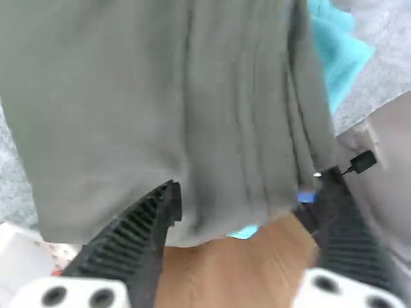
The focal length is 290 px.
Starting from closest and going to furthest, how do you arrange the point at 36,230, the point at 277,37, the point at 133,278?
the point at 133,278 → the point at 277,37 → the point at 36,230

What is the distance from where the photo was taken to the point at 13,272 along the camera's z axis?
0.23 meters

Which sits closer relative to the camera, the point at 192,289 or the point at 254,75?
the point at 254,75

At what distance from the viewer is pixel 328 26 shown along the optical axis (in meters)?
0.17

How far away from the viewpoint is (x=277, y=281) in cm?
28.3

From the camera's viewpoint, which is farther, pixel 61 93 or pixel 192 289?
pixel 192 289

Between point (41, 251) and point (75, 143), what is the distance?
106 mm

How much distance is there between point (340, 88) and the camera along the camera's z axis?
0.598ft

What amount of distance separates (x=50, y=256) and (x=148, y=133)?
13.9 cm

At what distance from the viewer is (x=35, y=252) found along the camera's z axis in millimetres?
234

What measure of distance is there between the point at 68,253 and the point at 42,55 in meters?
0.15

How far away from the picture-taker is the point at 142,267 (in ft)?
0.28

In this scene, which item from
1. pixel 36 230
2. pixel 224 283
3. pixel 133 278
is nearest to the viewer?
pixel 133 278

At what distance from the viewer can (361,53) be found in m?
0.17

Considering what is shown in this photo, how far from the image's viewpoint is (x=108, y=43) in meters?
0.18

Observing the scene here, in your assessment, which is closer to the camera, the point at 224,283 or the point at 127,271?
the point at 127,271

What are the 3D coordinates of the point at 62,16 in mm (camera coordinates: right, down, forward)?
(-82, -79, 173)

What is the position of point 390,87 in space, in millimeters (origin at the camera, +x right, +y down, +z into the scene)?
(148, -50, 229)

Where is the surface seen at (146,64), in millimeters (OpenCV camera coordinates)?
(-35, -54, 184)

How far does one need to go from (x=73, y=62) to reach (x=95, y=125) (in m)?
0.04

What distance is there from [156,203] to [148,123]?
8.7 centimetres

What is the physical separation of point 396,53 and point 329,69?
0.275 ft

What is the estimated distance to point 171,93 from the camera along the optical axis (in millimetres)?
191
